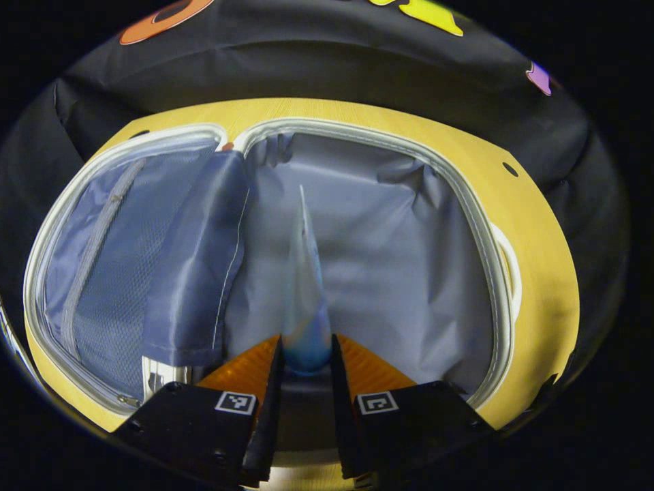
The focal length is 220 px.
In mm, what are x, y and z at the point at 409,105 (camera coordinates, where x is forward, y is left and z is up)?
(364, -193, 356)

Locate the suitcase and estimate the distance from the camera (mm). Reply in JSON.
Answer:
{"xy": [394, 225], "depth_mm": 202}

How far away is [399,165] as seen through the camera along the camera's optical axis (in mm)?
202

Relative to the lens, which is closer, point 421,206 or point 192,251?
point 192,251

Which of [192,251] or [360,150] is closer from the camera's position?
[192,251]

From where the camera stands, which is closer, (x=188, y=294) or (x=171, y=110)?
(x=188, y=294)

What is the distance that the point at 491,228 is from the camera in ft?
0.449

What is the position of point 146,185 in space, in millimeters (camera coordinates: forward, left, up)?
(139, 164, 63)

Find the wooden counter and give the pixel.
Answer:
(549, 273)

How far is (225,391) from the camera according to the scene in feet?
0.201

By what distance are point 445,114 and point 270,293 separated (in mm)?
564

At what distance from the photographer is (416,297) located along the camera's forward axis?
170 mm

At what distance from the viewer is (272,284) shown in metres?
0.151

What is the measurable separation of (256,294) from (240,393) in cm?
8.8

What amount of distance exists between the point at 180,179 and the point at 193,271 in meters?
0.112

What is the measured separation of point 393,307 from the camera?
163 millimetres

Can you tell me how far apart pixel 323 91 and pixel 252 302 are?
1.489 feet

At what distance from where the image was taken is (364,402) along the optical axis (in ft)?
0.197

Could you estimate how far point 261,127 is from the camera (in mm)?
160
